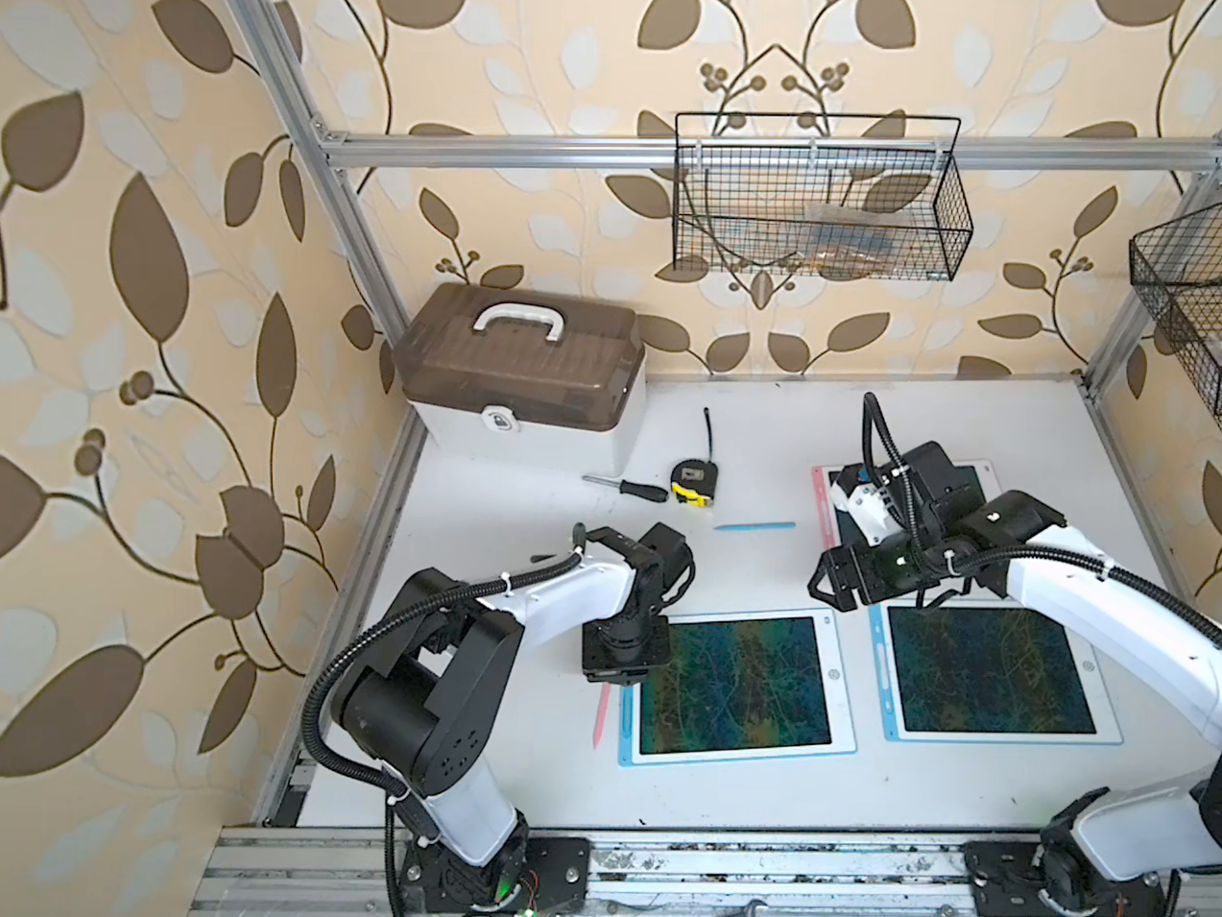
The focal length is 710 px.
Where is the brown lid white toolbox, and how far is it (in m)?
(554, 381), 0.945 m
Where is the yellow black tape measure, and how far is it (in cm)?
(694, 483), 105.4 cm
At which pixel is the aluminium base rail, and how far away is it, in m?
(652, 904), 0.745 m
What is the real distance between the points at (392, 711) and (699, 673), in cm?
48.1
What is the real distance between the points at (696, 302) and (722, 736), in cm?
65.2
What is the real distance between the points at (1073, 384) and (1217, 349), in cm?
39.4
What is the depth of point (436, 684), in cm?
50.1
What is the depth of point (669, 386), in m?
1.233
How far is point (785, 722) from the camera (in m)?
0.864
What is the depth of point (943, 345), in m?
1.216
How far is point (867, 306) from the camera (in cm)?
114.9
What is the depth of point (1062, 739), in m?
0.875
